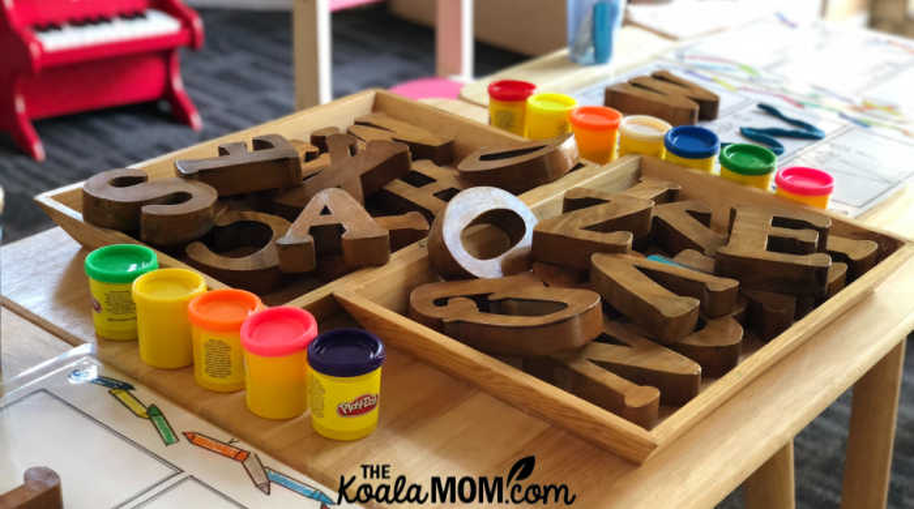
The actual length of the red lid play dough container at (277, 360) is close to 0.3 feet.
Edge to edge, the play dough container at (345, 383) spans 0.2 feet.
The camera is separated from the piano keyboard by 10.2 feet.
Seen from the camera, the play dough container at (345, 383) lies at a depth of 4.1 feet.
